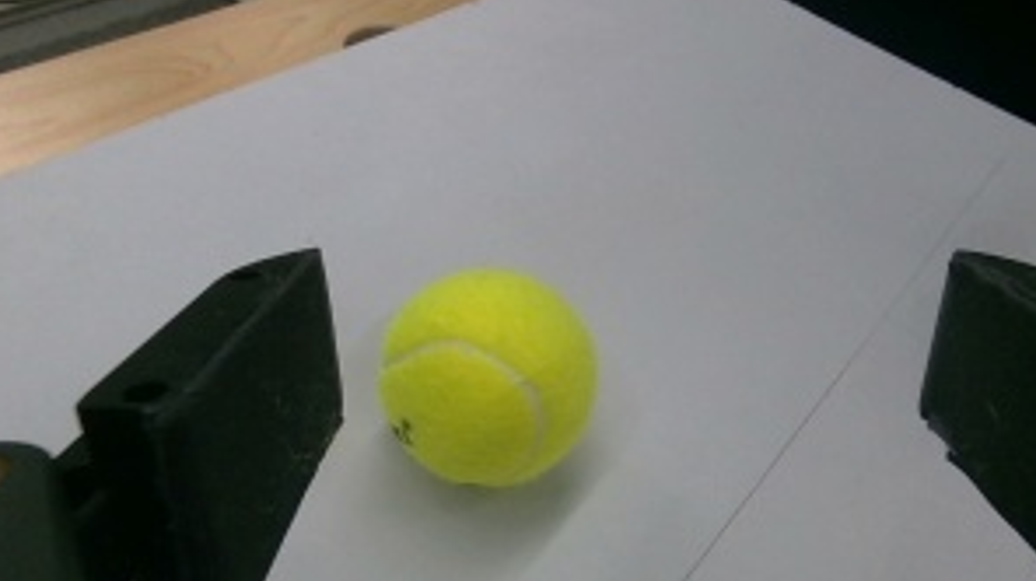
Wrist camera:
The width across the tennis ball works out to six centimetres.
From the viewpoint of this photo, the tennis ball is twenty-one centimetres away.
